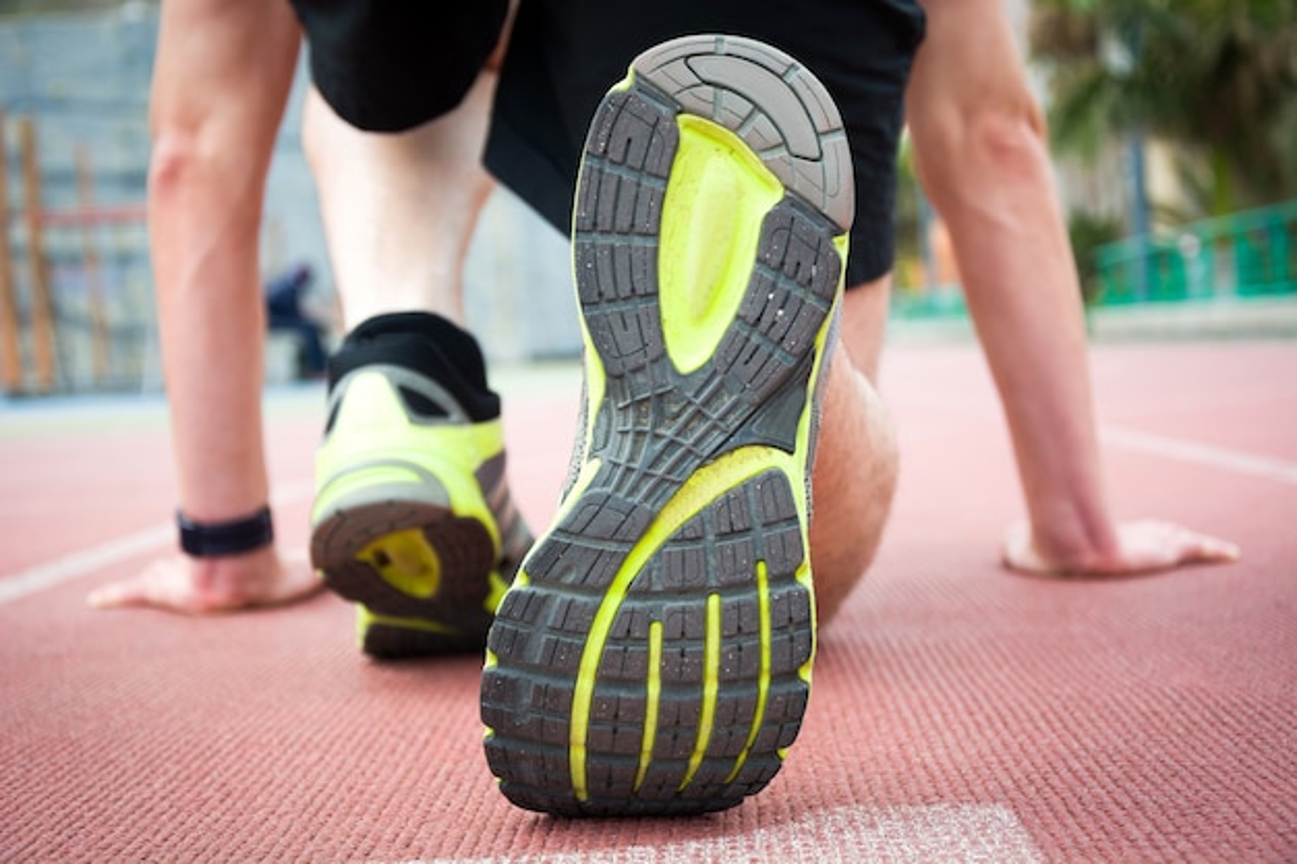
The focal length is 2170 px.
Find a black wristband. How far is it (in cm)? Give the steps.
Location: (226, 535)
Edge pixels: (181, 539), (274, 531)
Size in pixels = sqrt((274 - 181)^2 + (539 - 531)^2) = 93 px
Real size ≈ 6.5 cm
Depth = focal length * real size / size in pixels = 2170 * 6.5 / 93 = 151.7 cm
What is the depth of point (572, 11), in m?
1.145
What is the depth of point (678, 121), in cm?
99.9
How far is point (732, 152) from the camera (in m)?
1.005
